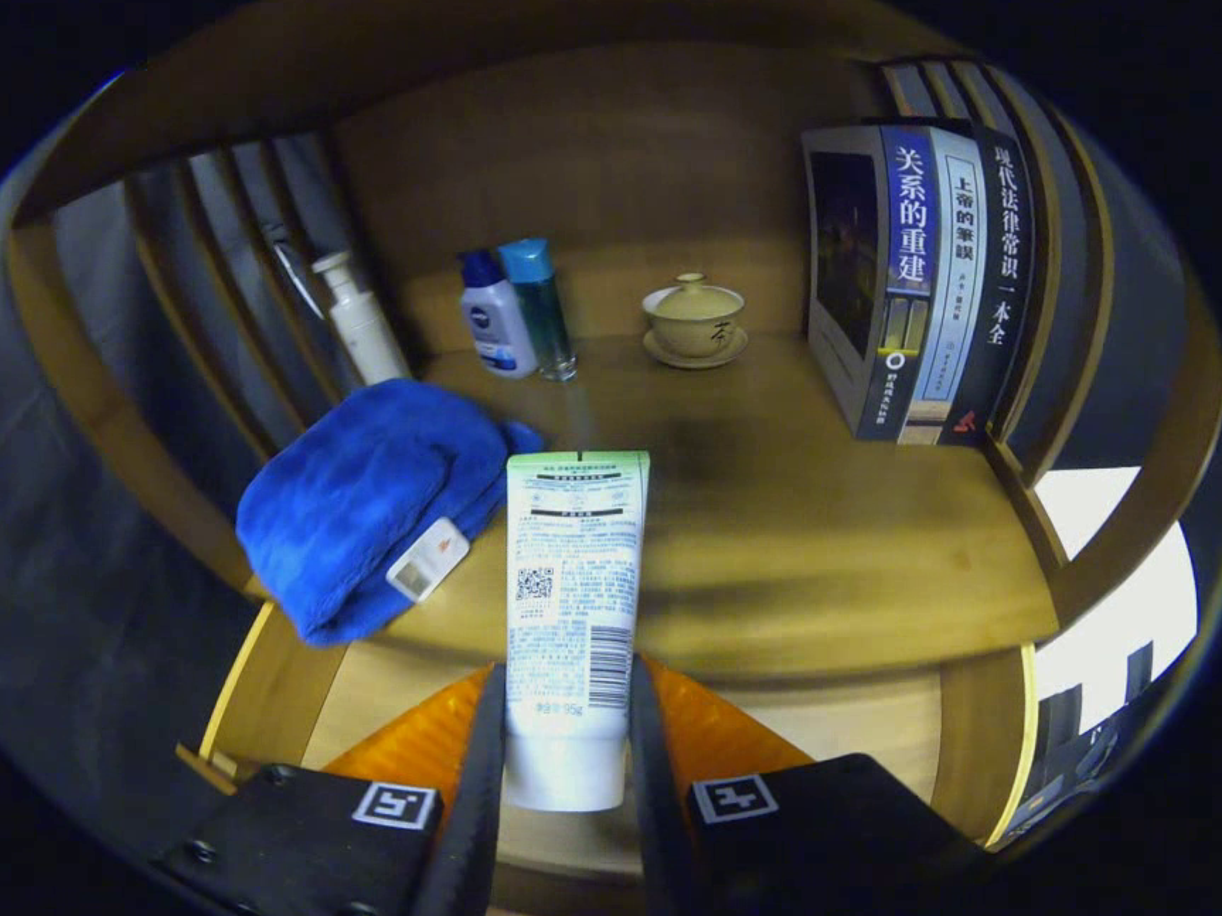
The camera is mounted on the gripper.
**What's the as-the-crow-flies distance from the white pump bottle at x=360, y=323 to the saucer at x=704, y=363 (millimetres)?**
302 millimeters

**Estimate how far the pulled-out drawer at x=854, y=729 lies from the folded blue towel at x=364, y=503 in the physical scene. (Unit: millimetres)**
367 millimeters

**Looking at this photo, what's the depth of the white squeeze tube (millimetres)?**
121 millimeters

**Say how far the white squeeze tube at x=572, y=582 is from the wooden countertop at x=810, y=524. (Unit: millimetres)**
181 millimeters

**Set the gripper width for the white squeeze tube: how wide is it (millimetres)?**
34 millimeters

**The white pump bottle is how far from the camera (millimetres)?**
361 millimeters

